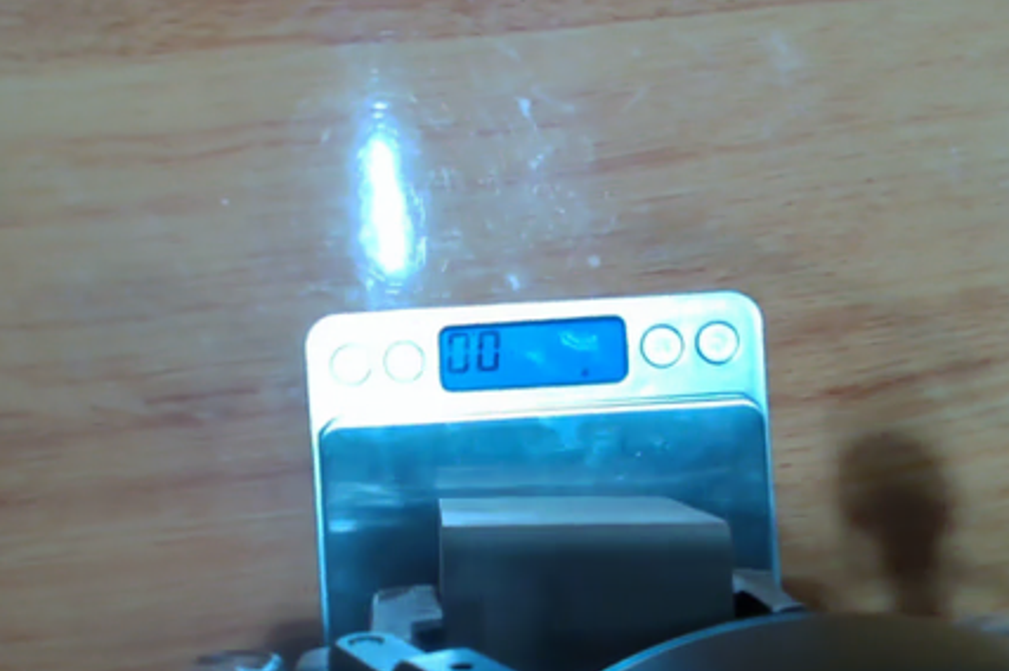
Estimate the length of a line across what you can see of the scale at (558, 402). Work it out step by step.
Physical size ≈ 10.4 cm
Edges: (315, 479), (768, 449)
Apparent size = √((768 - 315)² + (479 - 449)²) = 454 px
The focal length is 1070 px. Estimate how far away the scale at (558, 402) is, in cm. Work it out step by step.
Depth = focal length × physical size / apparent size = 1070 × 10.4 / 454 = 24.5 cm
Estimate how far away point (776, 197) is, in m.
0.257
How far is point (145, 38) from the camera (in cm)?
26.2
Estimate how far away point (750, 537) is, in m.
0.244
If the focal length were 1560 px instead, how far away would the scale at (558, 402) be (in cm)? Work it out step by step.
Depth = focal length × physical size / apparent size = 1560 × 10.4 / 454 = 35.7 cm
